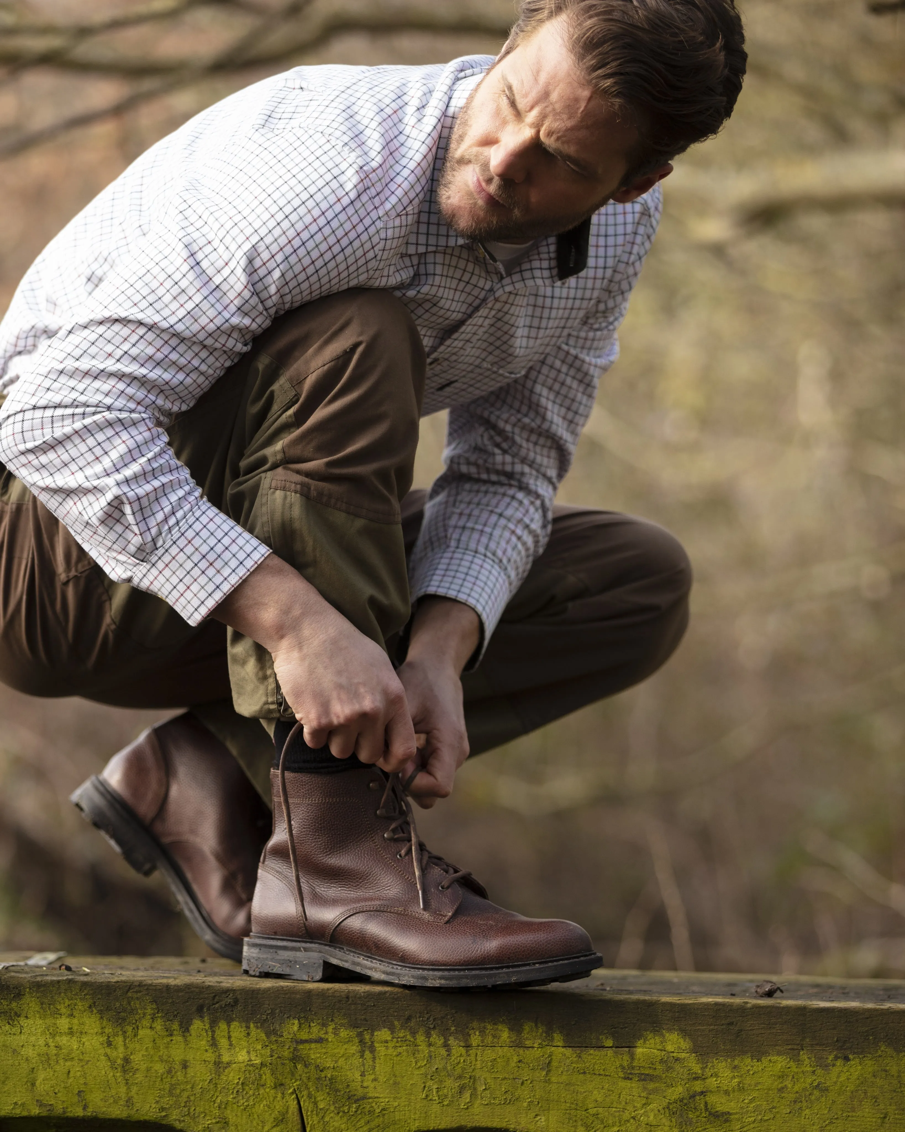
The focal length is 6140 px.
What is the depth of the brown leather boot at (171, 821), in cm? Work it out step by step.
Edges: (78, 786), (240, 959)
True size ≈ 20.6 cm
Size in pixels = sqrt((240 - 78)^2 + (959 - 786)^2) = 237 px
Depth = focal length * true size / size in pixels = 6140 * 20.6 / 237 = 533.7 cm
